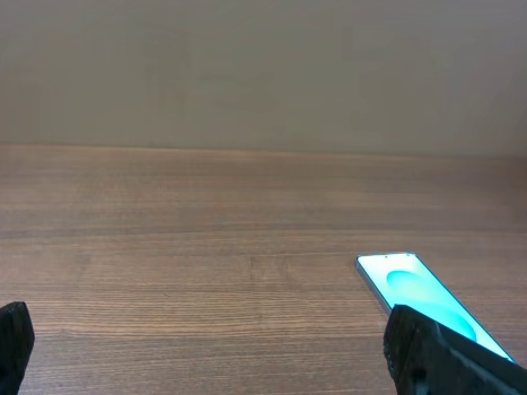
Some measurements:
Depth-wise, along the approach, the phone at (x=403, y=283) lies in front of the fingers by 20.8 centimeters.
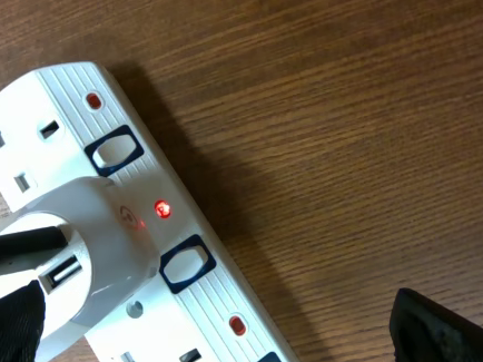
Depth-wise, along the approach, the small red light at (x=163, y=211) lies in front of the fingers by 5.6 centimeters.
